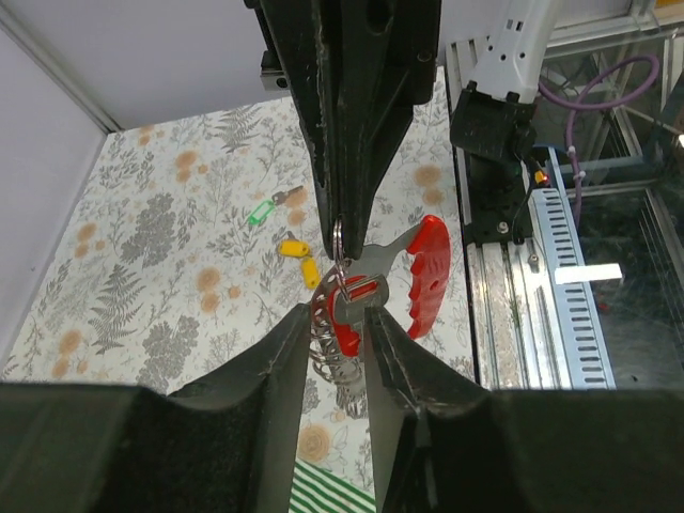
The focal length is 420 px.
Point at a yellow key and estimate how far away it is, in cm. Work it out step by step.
Location: (291, 248)
Edges: (280, 249), (309, 249)
Apparent size = 309 - 280 = 29 px
True size ~ 4.3 cm
Depth = focal length * true size / apparent size = 420 * 4.3 / 29 = 62.3 cm
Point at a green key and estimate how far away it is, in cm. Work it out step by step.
Location: (264, 208)
Edges: (250, 223), (273, 201)
Apparent size = sqrt((273 - 250)**2 + (223 - 201)**2) = 32 px
True size ~ 5.1 cm
Depth = focal length * true size / apparent size = 420 * 5.1 / 32 = 66.9 cm
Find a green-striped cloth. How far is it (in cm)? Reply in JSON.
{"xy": [319, 491], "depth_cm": 42.5}
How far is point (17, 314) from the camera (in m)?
0.698
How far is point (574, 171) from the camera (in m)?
0.536
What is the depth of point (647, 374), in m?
0.410
